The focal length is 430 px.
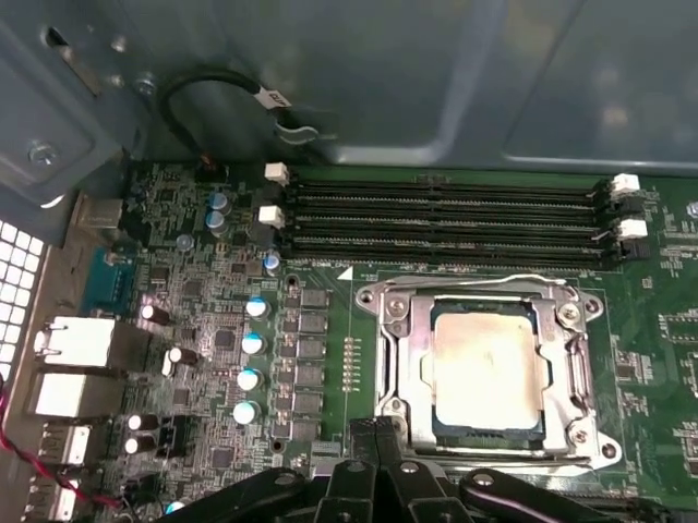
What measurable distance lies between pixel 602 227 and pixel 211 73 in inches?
6.56

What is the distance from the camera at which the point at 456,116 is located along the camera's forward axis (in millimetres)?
169

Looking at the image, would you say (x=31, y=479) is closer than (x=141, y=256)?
Yes

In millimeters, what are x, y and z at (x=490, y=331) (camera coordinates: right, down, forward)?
(56, 26, 170)

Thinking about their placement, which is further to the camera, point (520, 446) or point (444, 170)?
point (444, 170)

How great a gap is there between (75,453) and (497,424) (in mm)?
153

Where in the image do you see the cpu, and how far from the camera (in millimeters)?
(489, 368), 165 millimeters

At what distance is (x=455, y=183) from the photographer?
197 mm

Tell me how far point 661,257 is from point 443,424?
0.396 ft

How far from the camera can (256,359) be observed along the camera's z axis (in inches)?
6.94

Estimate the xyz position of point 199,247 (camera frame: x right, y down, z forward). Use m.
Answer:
(-0.066, -0.008, 0.192)

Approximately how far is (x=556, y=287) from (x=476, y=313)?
0.038 meters

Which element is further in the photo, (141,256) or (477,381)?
(141,256)

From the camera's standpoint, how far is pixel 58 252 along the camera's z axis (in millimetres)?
160

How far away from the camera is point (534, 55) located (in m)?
0.136

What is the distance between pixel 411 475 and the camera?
10.7 cm

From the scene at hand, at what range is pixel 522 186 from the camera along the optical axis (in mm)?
194

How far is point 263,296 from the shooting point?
185 mm
